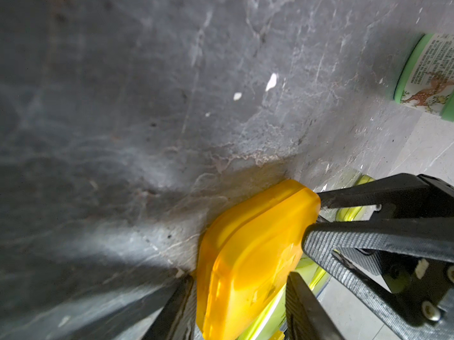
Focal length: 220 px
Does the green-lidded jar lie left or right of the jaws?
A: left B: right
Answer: B
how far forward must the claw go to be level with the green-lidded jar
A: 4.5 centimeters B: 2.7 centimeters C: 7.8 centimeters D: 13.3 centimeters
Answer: D
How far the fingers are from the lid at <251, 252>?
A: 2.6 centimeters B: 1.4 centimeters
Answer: A
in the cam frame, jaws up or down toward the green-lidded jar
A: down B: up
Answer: B
